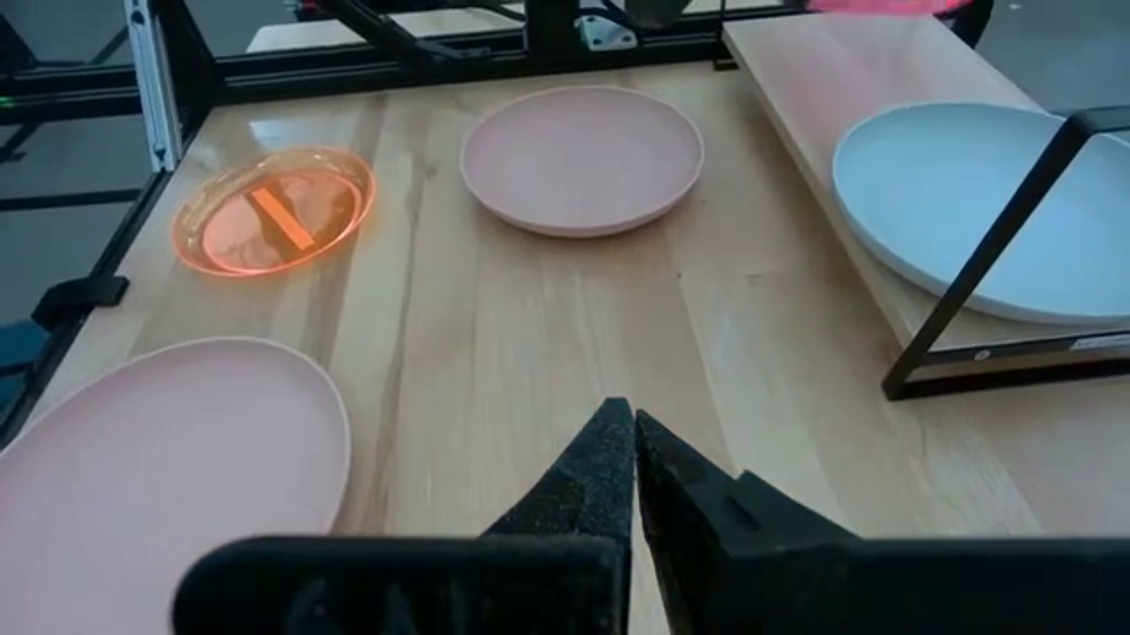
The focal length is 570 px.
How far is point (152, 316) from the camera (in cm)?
39.3
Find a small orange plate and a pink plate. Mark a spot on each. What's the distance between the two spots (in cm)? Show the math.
Small orange plate: pixel (279, 209), depth ≈ 45.9 cm
Pink plate: pixel (583, 156), depth ≈ 48.6 cm
Offset across the image ≈ 25.0 cm
Depth offset = 48.6 - 45.9 = 2.7 cm
Straight-line distance = √(offset across the image² + depth offset²) = √(25.0² + 2.7²) = 25.1 cm
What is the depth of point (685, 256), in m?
0.41
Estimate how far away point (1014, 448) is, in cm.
30.3
